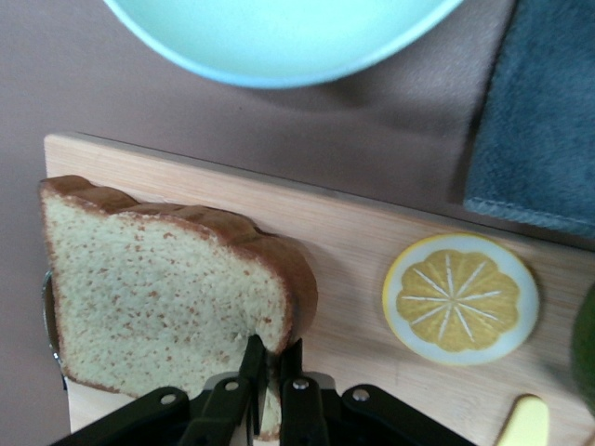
Query: how far the spot at (153, 233) from the spot at (388, 49)
Report lengths in millimeters. Digits only.
Result: 116
Query: how far the spot at (132, 271) from the spot at (205, 154)
Report lengths in millimeters. Digits only.
Result: 63
Query: how far the spot at (515, 272) from the spot at (273, 115)
Report lengths in millimeters. Digits only.
Result: 115
Query: Tell me the distance between the camera and the spot at (153, 233). Report lengths in millimeters. Digits only.
Result: 153
Query: hey which is further back, the spot at (388, 49) or the spot at (442, 75)
Result: spot at (442, 75)
Query: Depth check: which is nearer the camera, the spot at (205, 154) or the spot at (515, 272)?
Result: spot at (515, 272)
